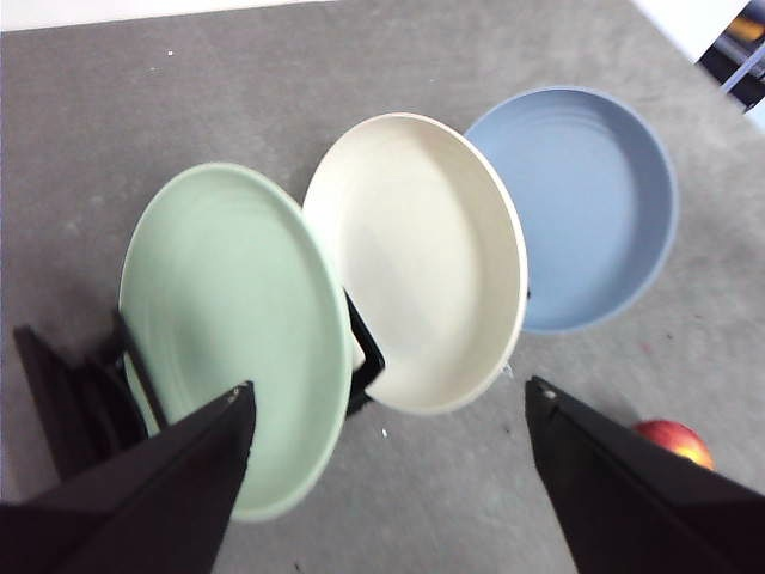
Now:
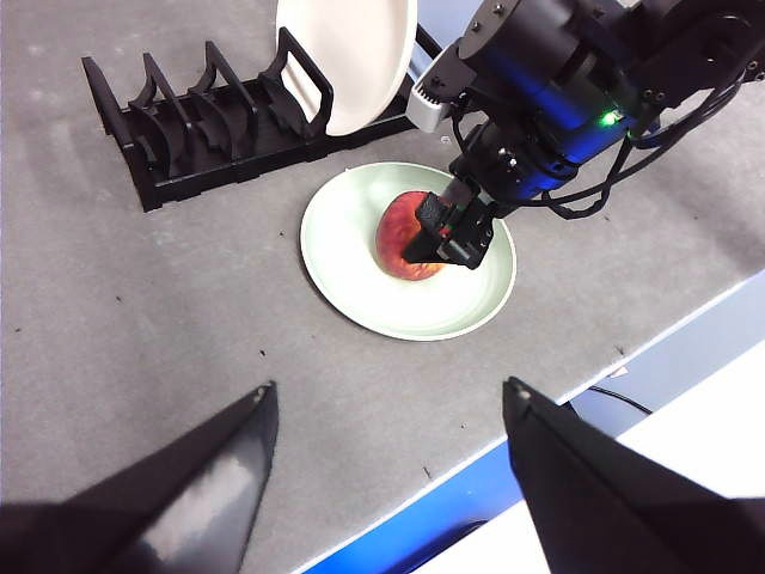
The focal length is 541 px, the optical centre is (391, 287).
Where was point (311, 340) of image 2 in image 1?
out of view
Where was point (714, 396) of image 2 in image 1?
out of view
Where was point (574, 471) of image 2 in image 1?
on the gripper
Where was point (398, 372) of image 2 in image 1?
out of view
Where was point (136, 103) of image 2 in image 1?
[91, 353]
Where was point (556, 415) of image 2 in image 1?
on the gripper
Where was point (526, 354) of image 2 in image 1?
out of view
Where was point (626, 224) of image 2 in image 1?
hidden
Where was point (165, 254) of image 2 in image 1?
out of view
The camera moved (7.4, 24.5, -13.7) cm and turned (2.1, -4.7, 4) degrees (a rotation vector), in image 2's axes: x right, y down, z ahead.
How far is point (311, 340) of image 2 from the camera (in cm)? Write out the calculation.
In image 1: out of view, so can't triangulate
Estimated depth ≈ 45.4 cm
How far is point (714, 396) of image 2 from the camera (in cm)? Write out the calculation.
In image 1: out of view, so can't triangulate
Estimated depth ≈ 49.1 cm
